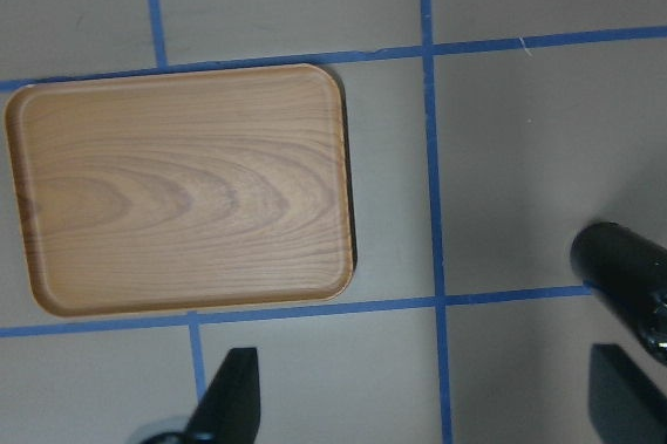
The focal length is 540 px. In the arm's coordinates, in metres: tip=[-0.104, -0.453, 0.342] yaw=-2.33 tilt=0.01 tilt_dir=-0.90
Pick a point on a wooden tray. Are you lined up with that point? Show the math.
Wooden tray: pixel (185, 191)
Going straight down, the gripper lands at: (393, 188)
Error right in the image ≈ -0.197 m
Error up in the image ≈ 0.001 m
Image right, in the arm's axes = (cos(yaw), sin(yaw)) = (cos(-2.33), sin(-2.33)) = (-0.688, -0.725)
Image up, in the arm's axes = (-sin(yaw), cos(yaw)) = (0.725, -0.688)
Move = error right × image right + error up × image up = -0.197 × (-0.688, -0.725) + 0.001 × (0.725, -0.688) = (0.136, 0.142) m
Goal = tip + move = (-0.104, -0.453) + (0.136, 0.142) = (0.032, -0.311) m
Distance to move = √(0.136² + 0.142²) = 0.197 m
Lined up (within 0.02 m)? 0.197 ≥ 0.02, so no
